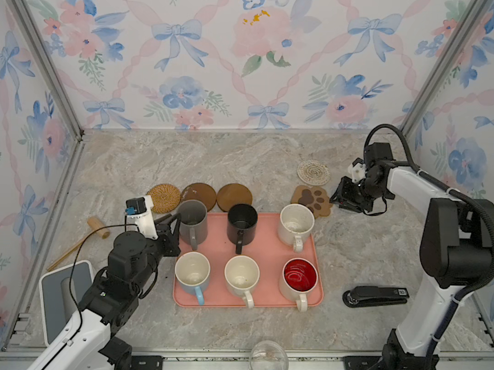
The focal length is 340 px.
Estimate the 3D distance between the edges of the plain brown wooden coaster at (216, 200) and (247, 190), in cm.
10.3
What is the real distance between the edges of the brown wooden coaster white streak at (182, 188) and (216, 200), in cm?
11.3
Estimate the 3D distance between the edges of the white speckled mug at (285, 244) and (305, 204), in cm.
12.1
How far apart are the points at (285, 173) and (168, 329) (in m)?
0.578
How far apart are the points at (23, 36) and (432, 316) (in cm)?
114.7
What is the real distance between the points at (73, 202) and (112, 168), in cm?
16.4
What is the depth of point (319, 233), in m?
0.982
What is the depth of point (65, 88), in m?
1.113
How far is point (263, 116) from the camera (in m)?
1.228
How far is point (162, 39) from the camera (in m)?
1.002
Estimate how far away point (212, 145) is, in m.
1.197
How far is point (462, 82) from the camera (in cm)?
98.3
